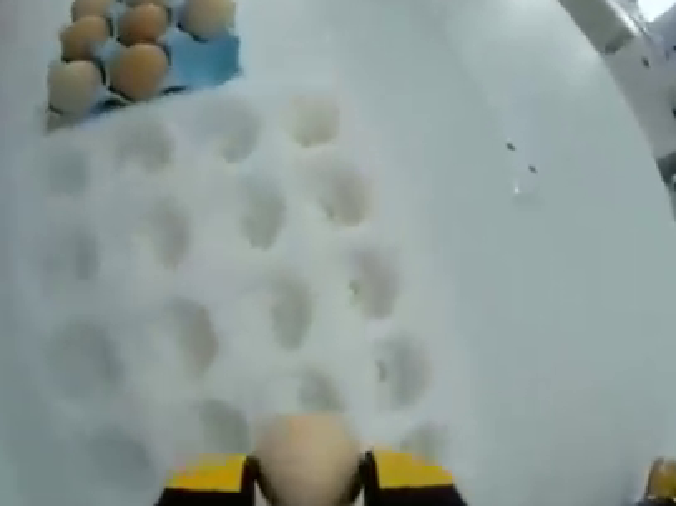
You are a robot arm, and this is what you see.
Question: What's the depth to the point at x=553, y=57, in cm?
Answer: It's about 43.2 cm away.

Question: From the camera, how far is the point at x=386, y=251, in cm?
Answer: 21.5 cm from the camera.

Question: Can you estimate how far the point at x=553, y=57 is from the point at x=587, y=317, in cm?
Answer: The distance is about 43.5 cm.

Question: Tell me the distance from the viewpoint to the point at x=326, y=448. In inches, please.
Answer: 3.7 in, roughly.

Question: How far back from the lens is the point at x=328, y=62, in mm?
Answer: It's 259 mm away.

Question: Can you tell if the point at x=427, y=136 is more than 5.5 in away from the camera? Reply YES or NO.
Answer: YES.

